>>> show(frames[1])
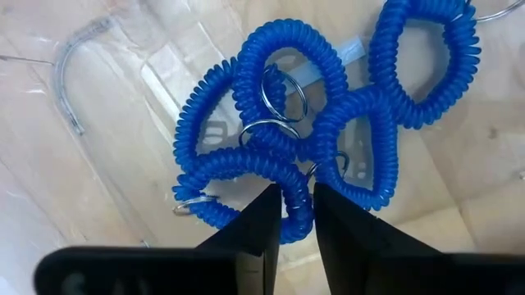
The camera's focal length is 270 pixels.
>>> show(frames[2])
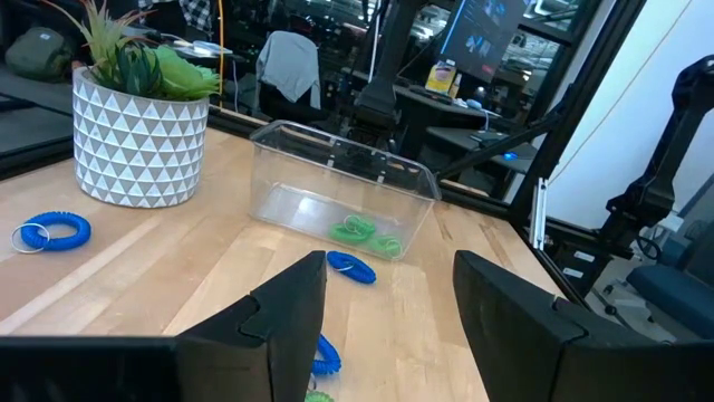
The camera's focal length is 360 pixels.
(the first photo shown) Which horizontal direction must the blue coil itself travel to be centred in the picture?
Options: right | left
left
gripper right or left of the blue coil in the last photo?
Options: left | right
right
